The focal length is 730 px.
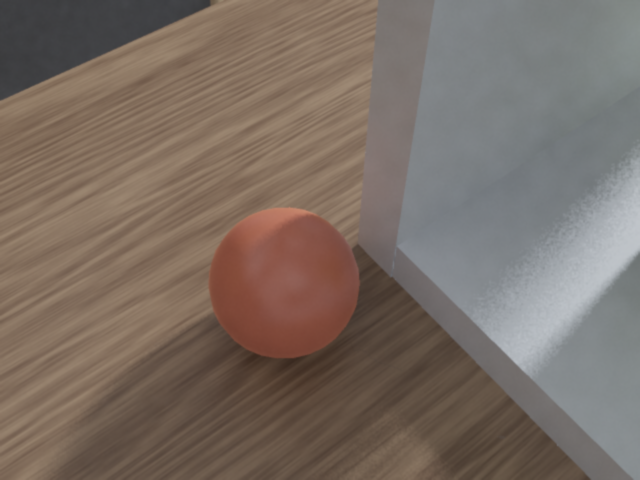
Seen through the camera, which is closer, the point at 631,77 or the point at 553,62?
the point at 553,62

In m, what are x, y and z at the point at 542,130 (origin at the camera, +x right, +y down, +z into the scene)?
(0.066, -0.033, 0.218)

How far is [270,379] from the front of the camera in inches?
7.86

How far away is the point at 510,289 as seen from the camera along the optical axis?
0.652 feet

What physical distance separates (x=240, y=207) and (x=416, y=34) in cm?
10.1

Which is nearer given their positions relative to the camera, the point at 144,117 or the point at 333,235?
the point at 333,235

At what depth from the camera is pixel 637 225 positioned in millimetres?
212

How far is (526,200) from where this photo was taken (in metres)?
0.217

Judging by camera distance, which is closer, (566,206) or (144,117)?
(566,206)

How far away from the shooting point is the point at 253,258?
0.177 meters

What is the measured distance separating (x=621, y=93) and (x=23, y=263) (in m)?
0.197

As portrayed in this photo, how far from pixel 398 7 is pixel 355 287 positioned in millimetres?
71

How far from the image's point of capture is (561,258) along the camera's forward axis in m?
0.205

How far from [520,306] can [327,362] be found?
5.4 cm

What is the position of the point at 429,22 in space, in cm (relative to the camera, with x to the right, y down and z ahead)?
(2.2, -4.3, 14.5)

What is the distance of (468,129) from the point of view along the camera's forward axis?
18.6cm

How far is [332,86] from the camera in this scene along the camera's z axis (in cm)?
26.7

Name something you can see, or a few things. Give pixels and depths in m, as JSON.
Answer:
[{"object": "ball", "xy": [283, 283], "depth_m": 0.174}]
